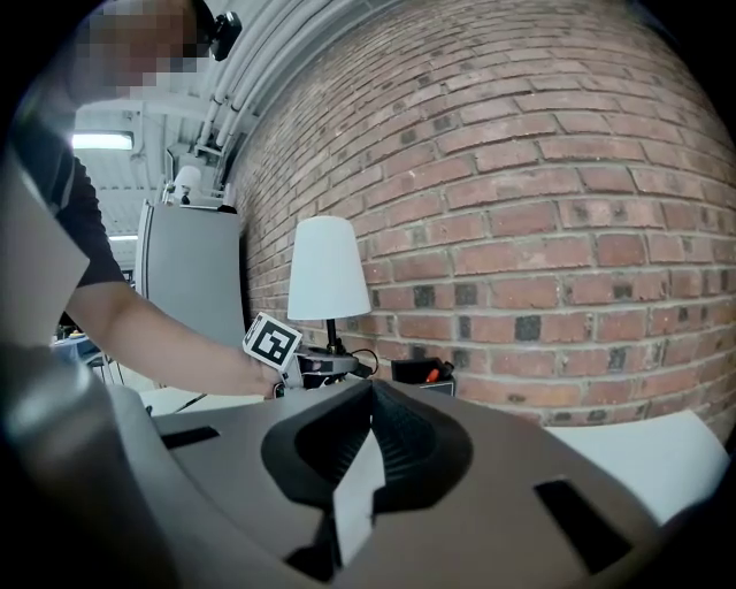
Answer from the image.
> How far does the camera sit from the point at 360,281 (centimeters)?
31.0
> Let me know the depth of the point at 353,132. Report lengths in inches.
15.4
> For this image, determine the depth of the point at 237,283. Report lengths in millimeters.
844
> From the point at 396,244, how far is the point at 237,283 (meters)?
0.944
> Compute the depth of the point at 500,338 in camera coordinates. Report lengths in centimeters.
24.5
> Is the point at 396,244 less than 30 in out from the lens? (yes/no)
yes
